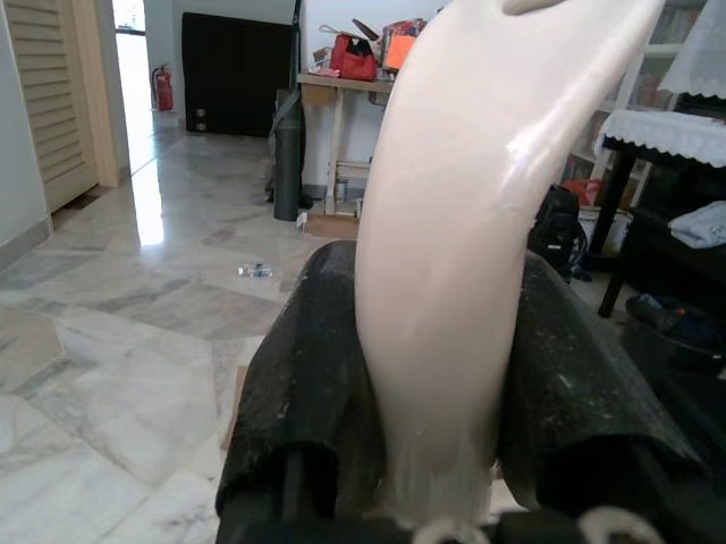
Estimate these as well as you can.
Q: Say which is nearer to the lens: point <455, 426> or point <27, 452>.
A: Point <455, 426>
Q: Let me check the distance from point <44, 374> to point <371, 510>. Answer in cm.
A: Approximately 138 cm
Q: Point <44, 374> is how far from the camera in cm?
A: Approximately 116 cm
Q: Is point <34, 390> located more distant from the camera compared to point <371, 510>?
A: Yes
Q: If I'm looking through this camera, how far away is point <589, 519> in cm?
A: Approximately 6 cm
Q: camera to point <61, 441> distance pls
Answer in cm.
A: Approximately 99 cm
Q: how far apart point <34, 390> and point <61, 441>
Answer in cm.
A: Approximately 20 cm
